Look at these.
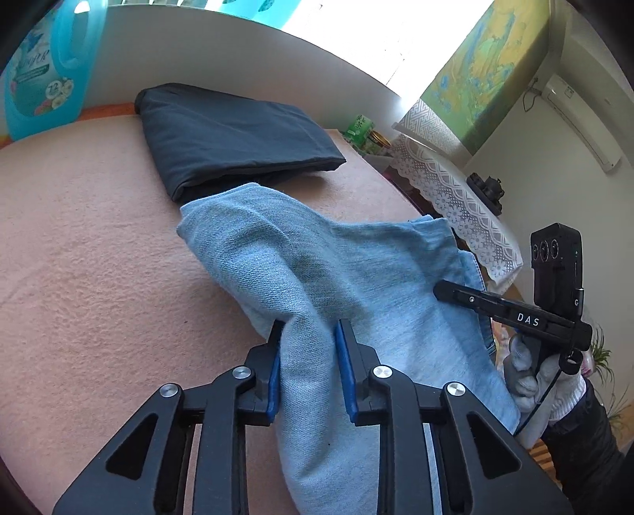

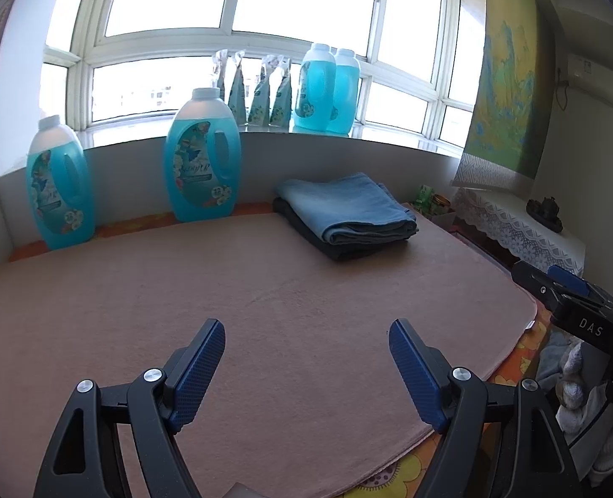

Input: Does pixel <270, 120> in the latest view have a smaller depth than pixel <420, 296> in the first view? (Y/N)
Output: N.
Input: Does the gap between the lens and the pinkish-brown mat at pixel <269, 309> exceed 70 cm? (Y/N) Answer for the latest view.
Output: N.
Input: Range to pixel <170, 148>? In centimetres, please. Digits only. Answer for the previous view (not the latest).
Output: 18
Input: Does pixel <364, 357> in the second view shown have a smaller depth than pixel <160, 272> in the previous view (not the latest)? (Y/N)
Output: N.
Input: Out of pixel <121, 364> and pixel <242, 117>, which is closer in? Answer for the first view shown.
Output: pixel <121, 364>
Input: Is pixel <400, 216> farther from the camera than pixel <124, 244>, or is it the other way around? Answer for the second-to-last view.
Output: pixel <400, 216>
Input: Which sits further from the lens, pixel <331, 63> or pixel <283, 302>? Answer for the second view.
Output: pixel <331, 63>
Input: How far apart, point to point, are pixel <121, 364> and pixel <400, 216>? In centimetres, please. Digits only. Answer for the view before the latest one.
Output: 41
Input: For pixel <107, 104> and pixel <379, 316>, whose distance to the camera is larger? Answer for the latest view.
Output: pixel <107, 104>
